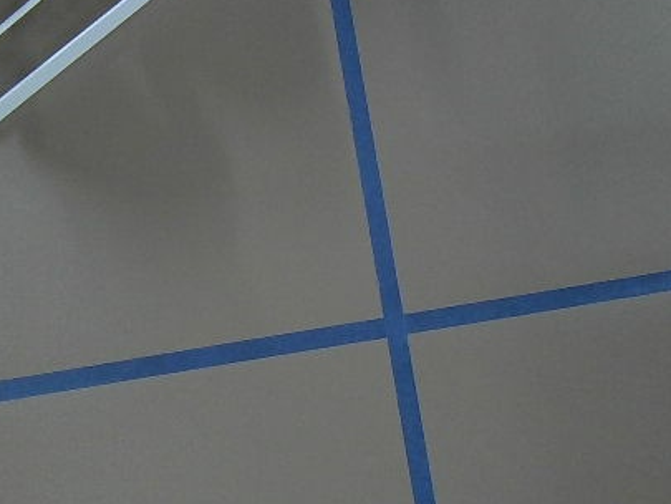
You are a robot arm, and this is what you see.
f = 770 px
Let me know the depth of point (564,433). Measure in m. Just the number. 0.364
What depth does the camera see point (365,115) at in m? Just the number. 0.389
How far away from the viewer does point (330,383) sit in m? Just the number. 0.371
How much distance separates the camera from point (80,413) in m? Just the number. 0.374
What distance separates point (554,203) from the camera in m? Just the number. 0.380
